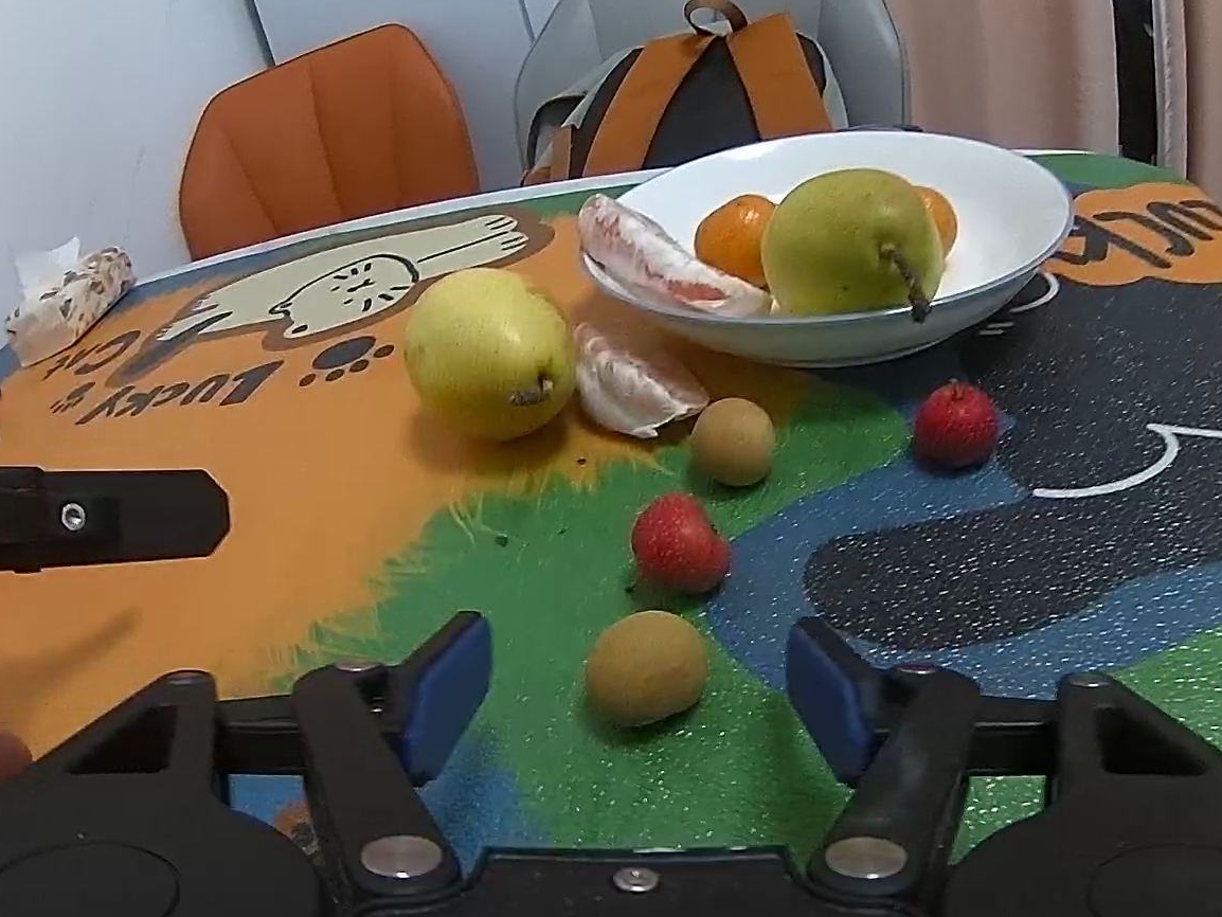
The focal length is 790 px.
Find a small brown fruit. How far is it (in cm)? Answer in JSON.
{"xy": [645, 669], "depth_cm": 16.0}
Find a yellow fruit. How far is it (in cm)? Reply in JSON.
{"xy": [486, 349], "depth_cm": 25.1}
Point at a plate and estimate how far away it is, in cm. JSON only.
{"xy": [1016, 211], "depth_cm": 29.8}
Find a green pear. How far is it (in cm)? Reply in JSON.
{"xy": [851, 239], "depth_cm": 22.3}
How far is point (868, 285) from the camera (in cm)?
22.7
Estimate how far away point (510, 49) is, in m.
1.078
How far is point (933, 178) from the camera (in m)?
0.350
